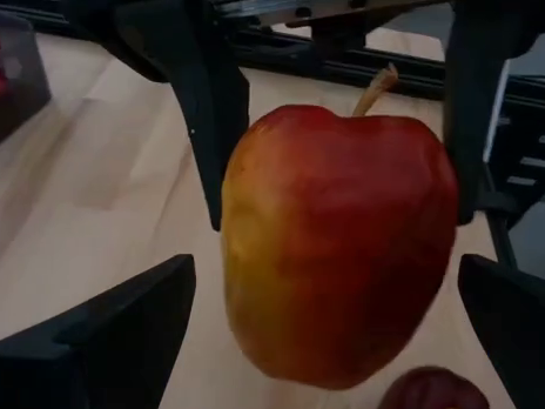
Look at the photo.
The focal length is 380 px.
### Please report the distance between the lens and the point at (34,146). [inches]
16.1 inches

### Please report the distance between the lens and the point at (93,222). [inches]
14.1 inches

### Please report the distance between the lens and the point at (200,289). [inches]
12.8 inches

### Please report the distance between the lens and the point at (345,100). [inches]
19.8 inches

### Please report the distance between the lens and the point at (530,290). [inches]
3.0 inches

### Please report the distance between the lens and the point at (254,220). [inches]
3.9 inches

